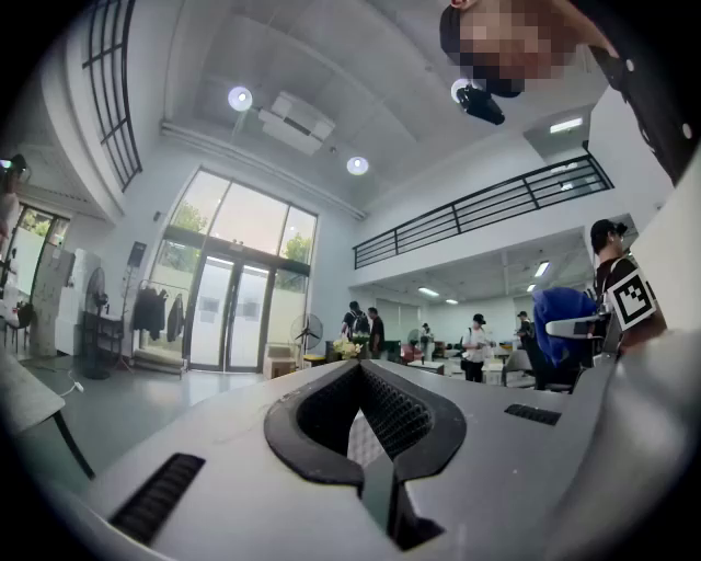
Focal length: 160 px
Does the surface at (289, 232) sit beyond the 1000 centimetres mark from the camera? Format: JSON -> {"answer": false}
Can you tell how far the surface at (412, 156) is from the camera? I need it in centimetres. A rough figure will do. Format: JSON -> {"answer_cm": 392}
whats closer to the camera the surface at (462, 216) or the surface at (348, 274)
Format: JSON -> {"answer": "surface at (462, 216)"}
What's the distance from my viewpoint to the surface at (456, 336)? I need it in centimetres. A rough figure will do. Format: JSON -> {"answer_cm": 672}
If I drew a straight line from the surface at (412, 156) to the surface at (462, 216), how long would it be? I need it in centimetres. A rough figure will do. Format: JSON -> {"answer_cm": 252}
